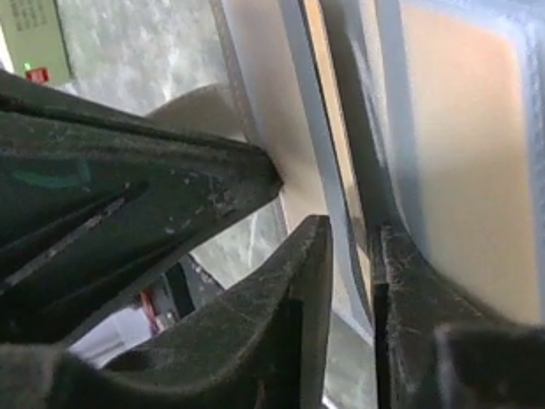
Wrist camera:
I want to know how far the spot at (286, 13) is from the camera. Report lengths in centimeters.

13.9

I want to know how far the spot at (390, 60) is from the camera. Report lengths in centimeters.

10.7

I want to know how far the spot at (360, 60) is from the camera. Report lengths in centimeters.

12.6

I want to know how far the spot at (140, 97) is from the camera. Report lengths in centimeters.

32.3

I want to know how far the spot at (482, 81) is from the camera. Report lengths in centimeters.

8.2

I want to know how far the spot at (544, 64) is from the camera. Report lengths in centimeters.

7.2

